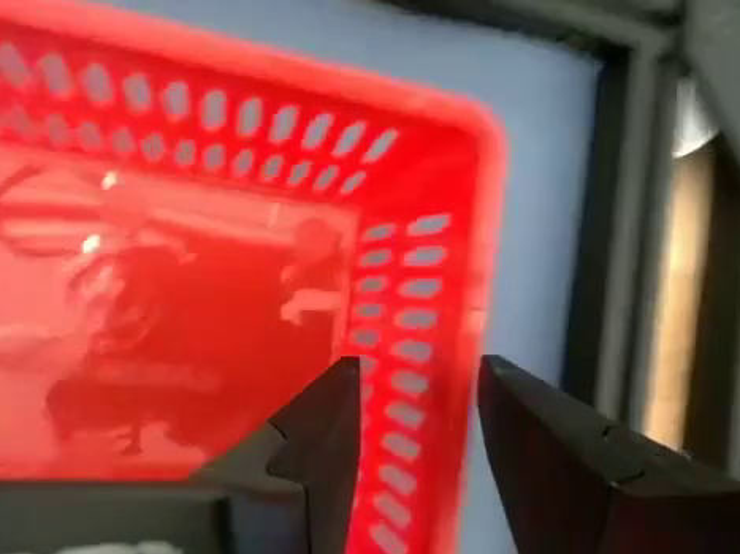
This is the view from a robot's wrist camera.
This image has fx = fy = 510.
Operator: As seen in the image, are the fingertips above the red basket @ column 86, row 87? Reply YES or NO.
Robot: NO
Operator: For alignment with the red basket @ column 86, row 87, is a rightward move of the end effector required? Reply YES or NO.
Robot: NO
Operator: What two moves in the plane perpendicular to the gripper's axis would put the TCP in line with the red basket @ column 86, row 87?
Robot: left by 2.6 in and up by 2.3 in
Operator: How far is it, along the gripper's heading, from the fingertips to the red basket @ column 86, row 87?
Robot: 0.5 in
